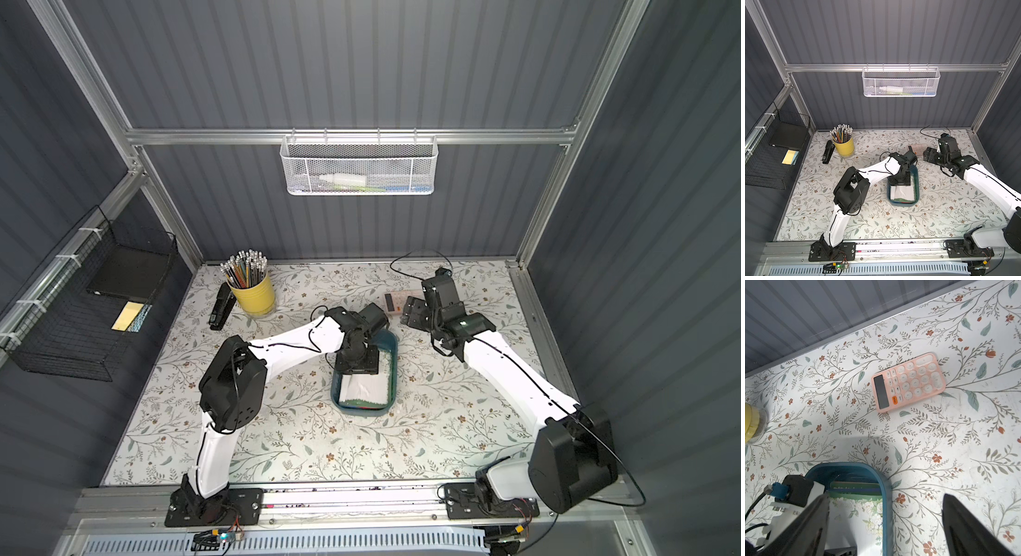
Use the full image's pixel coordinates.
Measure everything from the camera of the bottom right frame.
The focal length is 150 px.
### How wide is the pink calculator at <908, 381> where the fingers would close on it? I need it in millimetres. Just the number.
87

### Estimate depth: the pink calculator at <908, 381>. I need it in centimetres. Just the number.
31.4

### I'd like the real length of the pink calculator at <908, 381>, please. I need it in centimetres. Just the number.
14.2

